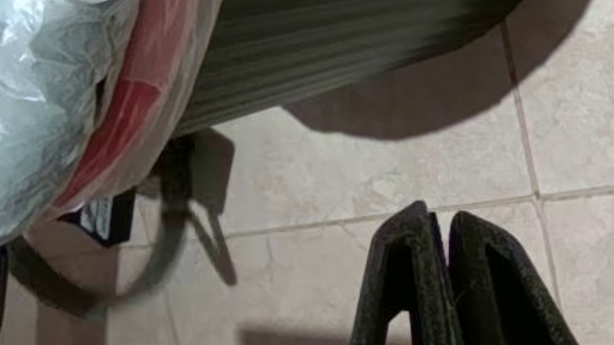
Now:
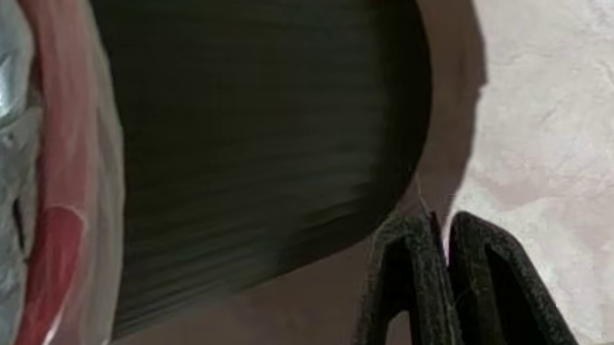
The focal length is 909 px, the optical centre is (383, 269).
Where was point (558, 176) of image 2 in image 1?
out of view
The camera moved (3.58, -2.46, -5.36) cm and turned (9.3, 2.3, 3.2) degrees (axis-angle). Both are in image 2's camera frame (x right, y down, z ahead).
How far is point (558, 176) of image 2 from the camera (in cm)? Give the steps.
In image 1: out of view, so can't triangulate
Estimated depth: about 43.2 cm
